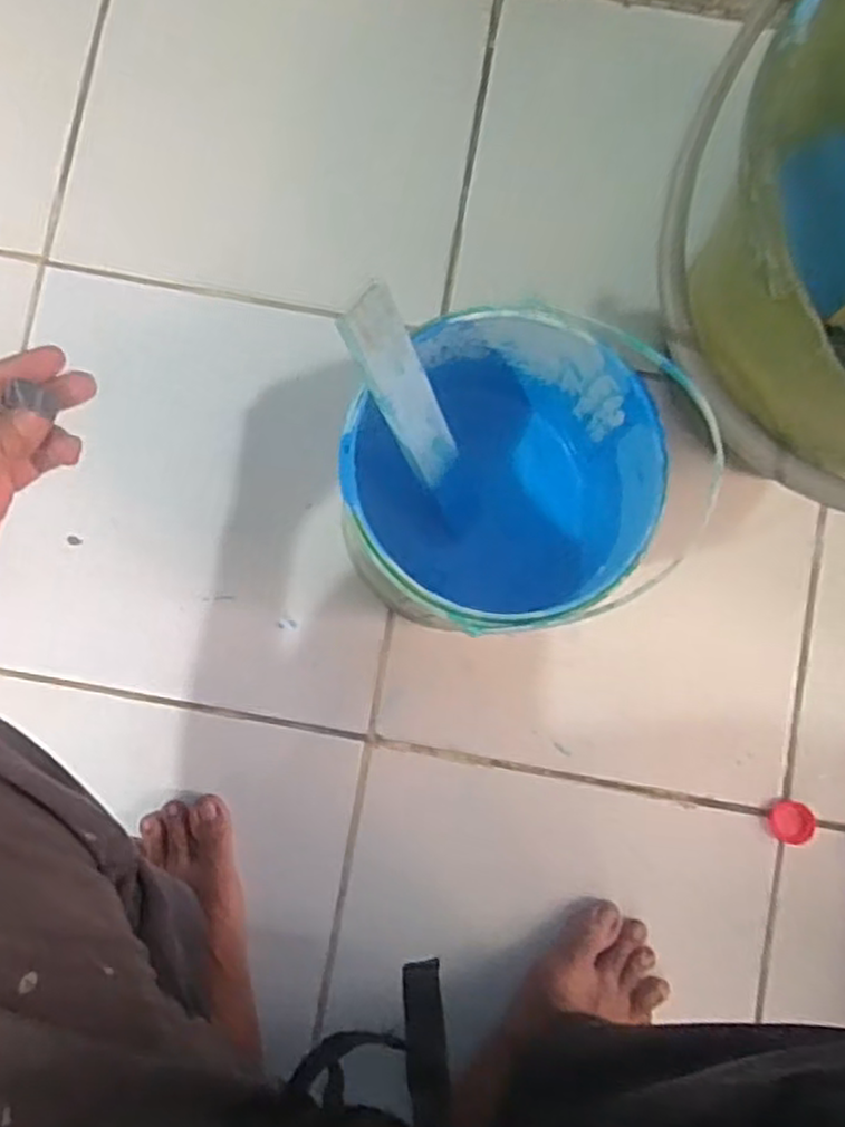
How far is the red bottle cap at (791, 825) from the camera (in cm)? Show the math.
Endpoints: (765, 822), (817, 822)
Physical size: about 3.8 cm
Size in the image = 817 - 765 = 52 px
Focal length: about 840 px
Distance from the camera = focal length * physical size / size in the image = 840 * 3.8 / 52 = 61.4 cm
